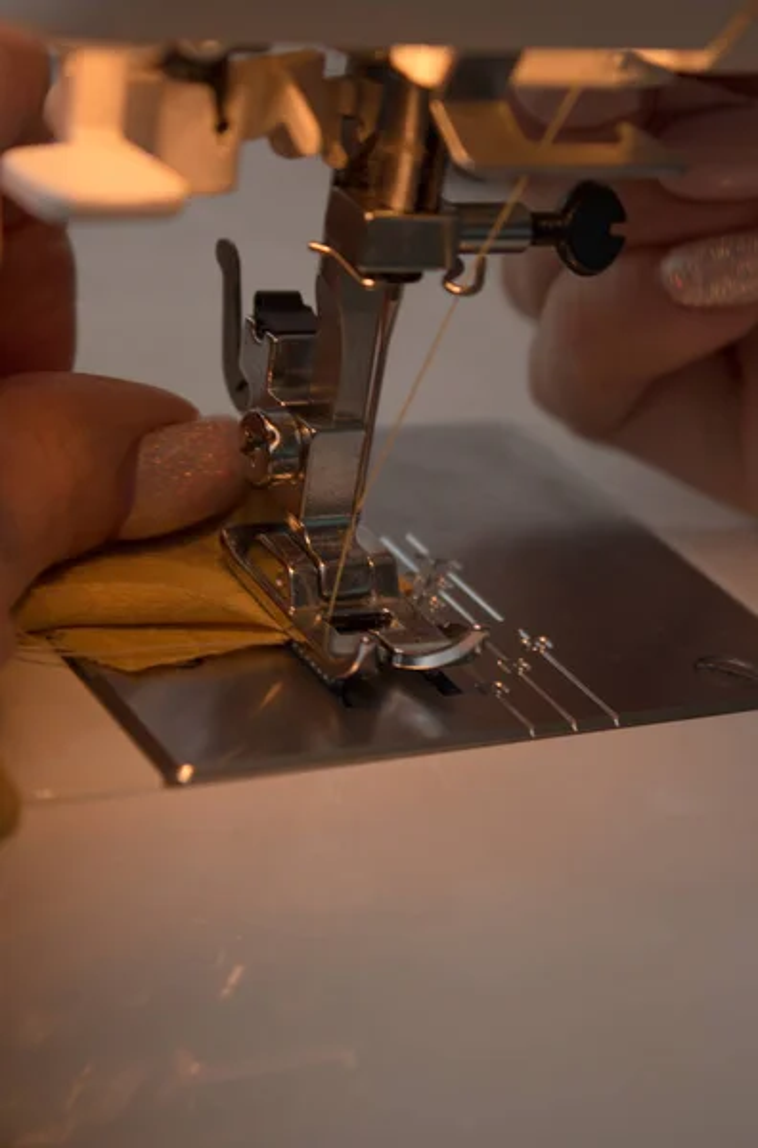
(1) Depth of the metal thread hook at column 343, row 264 from the viewer?
Solution: ~10.5 in.
(2) Depth to the sewing machine presser foot, please.
Solution: ~11.2 in.
(3) What's the camera's distance to the black plastic knob?
Solution: ~10.5 in.
(4) Can you measure the black plastic knob at column 584, row 228 to the spot at pixel column 201, row 758?
Solution: ~2.7 in.
(5) Could you estimate how far the spot at pixel column 169, row 772 is from the camera?
Solution: ~10.3 in.
(6) Estimate the camera's range to the spot at pixel column 201, row 758.
Solution: ~10.3 in.
(7) depth of the spot at pixel column 152, row 835
Solution: ~10.0 in.
(8) distance from camera to the spot at pixel column 418, row 691?
Solution: ~11.0 in.
